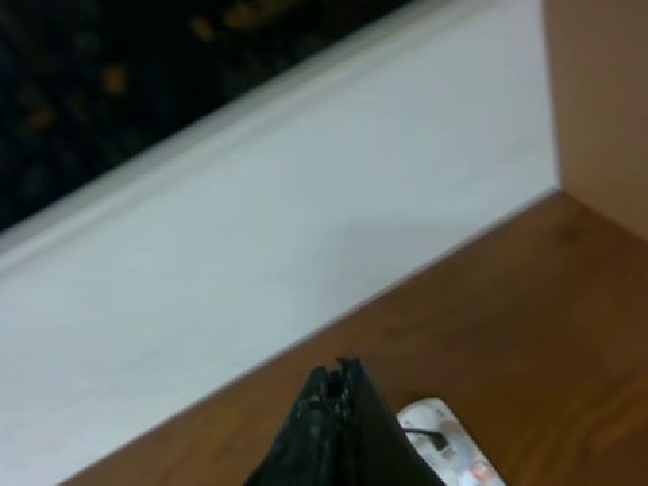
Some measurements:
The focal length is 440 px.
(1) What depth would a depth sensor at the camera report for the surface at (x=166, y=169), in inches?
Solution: 19.4
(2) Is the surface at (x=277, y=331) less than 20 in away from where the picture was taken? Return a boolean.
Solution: false
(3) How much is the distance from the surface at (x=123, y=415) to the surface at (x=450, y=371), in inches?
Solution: 19.2
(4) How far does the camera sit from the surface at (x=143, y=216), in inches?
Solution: 20.1
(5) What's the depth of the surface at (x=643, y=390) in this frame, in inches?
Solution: 19.8
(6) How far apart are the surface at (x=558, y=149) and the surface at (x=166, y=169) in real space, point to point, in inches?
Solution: 23.6
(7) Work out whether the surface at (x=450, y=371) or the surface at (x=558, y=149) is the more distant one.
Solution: surface at (x=558, y=149)
